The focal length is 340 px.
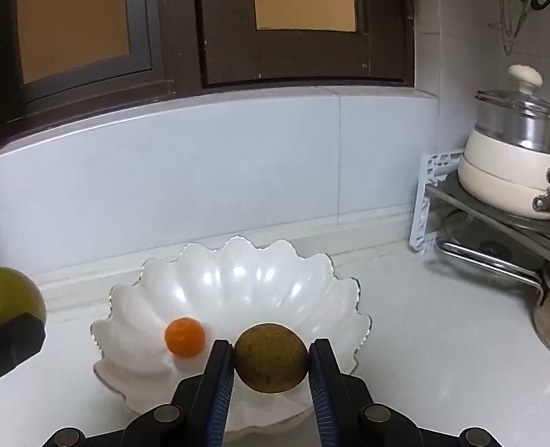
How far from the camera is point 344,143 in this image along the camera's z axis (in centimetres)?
47.9

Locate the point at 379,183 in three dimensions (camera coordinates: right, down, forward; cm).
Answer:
(16.7, -6.5, 52.6)

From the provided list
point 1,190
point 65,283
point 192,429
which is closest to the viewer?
point 192,429

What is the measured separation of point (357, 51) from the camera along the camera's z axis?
0.490 m

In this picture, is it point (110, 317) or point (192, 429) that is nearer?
point (192, 429)

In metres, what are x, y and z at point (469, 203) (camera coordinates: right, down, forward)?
(0.254, -0.032, 0.396)

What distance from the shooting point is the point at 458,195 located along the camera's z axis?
41.9 centimetres

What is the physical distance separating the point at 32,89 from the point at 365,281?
0.616m

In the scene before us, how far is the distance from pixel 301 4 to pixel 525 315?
56.7cm

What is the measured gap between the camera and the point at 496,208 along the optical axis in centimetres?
36.9

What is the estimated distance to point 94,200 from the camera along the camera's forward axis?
407mm

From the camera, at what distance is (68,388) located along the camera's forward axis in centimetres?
30.8

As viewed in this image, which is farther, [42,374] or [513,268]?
[513,268]

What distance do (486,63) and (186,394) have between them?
0.645m

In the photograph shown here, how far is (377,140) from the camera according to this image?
0.492 metres

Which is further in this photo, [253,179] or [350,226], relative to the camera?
[350,226]

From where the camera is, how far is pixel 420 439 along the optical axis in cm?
6.1

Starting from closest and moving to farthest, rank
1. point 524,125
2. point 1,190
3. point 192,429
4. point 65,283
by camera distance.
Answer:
1. point 192,429
2. point 524,125
3. point 1,190
4. point 65,283

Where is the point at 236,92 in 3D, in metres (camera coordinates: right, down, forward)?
(-0.054, -0.185, 0.452)

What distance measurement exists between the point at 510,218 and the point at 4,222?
0.670 m

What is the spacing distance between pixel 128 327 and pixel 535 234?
1.617ft

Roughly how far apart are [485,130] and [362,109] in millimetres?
177

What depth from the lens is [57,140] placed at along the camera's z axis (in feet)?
1.175
